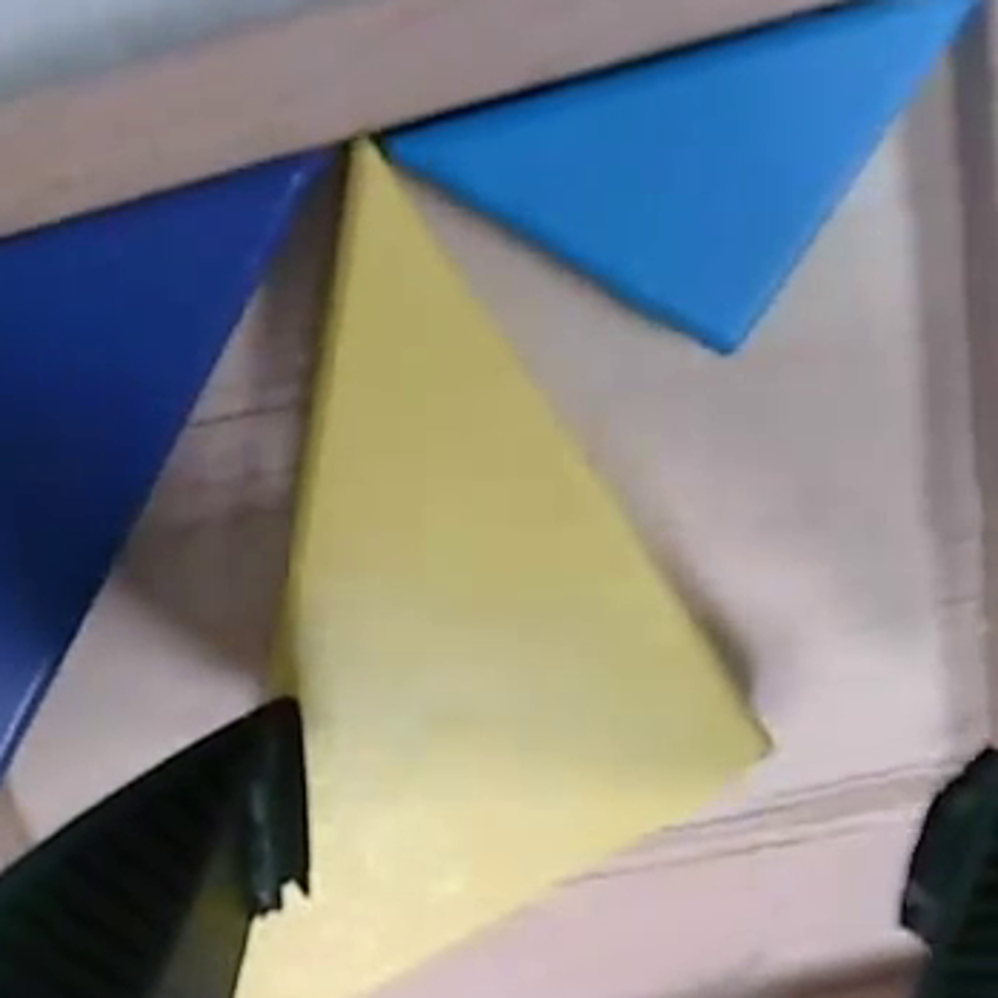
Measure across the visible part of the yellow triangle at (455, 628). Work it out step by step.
Actual size: about 4.4 cm
Edge pixels: (287, 606), (718, 664)
Size in the image = sqrt((718 - 287)^2 + (664 - 606)^2) = 435 px
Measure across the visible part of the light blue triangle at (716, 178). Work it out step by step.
Actual size: about 2.4 cm
Edge pixels: (680, 50), (757, 322)
Size in the image = sqrt((757 - 680)^2 + (322 - 50)^2) = 283 px
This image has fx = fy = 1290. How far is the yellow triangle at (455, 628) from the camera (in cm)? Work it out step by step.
Depth = focal length * actual size / size in the image = 1290 * 4.4 / 435 = 13.0 cm
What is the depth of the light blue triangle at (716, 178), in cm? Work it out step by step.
Depth = focal length * actual size / size in the image = 1290 * 2.4 / 283 = 10.9 cm
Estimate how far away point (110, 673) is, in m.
0.134
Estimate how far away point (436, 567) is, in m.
0.126
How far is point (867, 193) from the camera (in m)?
0.119
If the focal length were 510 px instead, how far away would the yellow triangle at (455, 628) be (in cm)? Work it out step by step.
Depth = focal length * actual size / size in the image = 510 * 4.4 / 435 = 5.2 cm
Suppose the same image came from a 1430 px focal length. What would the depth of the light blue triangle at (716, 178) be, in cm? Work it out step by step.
Depth = focal length * actual size / size in the image = 1430 * 2.4 / 283 = 12.1 cm
